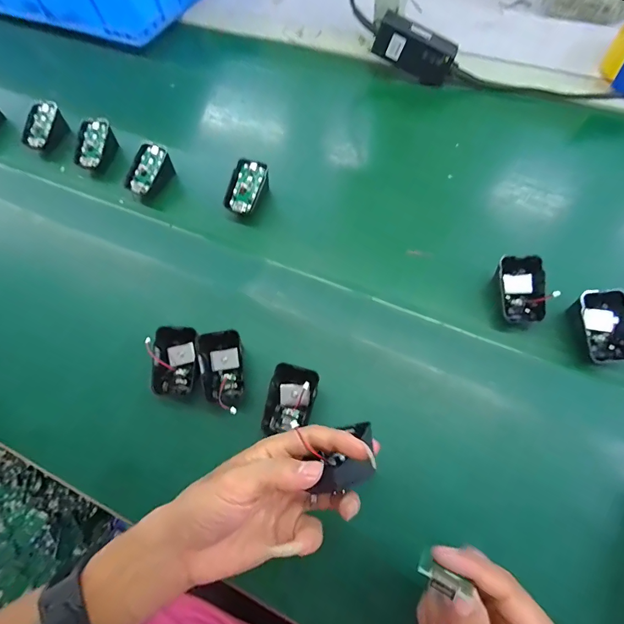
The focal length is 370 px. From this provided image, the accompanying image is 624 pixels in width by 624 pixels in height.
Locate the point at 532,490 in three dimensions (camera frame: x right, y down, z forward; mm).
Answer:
(219, 177, 369)

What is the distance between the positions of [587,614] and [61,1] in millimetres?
1083

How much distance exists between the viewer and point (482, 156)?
646mm

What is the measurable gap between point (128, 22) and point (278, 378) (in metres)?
0.71

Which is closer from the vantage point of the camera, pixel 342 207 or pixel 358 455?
pixel 358 455

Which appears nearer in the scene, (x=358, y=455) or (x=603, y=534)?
(x=358, y=455)

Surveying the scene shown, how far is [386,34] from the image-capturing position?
524 mm

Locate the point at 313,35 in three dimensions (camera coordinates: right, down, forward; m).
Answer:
(0.003, -0.482, 0.647)

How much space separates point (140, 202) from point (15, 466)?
55.9 cm

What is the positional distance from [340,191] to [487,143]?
26.3 cm

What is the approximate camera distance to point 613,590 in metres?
0.30

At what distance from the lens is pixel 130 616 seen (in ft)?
0.83

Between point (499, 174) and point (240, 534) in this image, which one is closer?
point (240, 534)

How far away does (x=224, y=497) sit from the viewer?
9.27 inches

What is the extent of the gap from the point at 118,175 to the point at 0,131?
0.24 meters

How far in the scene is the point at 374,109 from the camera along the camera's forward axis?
0.63 m

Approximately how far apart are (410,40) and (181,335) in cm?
51.2

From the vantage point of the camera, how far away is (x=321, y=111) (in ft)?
2.09

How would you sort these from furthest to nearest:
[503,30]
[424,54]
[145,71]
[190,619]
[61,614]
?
[145,71] → [503,30] → [424,54] → [190,619] → [61,614]

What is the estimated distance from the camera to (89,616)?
0.25 m

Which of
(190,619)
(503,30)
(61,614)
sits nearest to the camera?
(61,614)

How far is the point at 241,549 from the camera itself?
0.848 ft

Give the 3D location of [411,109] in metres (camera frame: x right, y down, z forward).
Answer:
(0.168, -0.341, 0.623)
